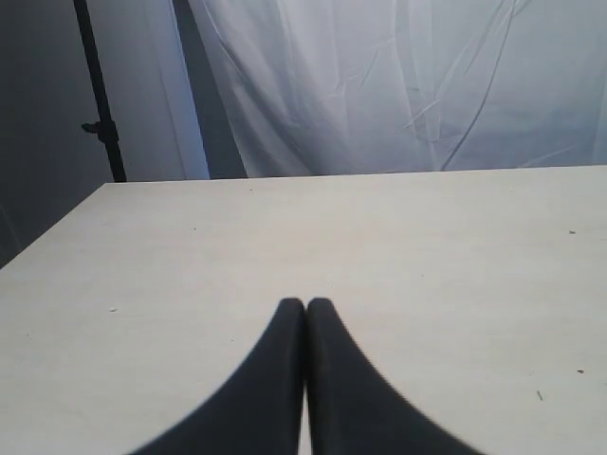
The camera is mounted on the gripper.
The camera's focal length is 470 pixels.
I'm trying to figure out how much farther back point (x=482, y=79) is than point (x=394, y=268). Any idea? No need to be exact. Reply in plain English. Around 27 cm deeper.
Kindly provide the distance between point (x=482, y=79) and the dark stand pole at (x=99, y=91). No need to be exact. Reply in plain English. Close to 62 cm.
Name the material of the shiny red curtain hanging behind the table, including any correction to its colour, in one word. White
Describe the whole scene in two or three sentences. A pale, mostly bare tabletop with a few small dark marks fills most of the view. Behind it hangs a wrinkled, whitish sheet, with a dark pole standing at the left. Two dark, pointed gripper fingers reach in from the bottom edge.
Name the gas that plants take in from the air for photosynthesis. Carbon dioxide
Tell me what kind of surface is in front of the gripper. It is a flat, light-coloured tabletop with a few small dark marks.
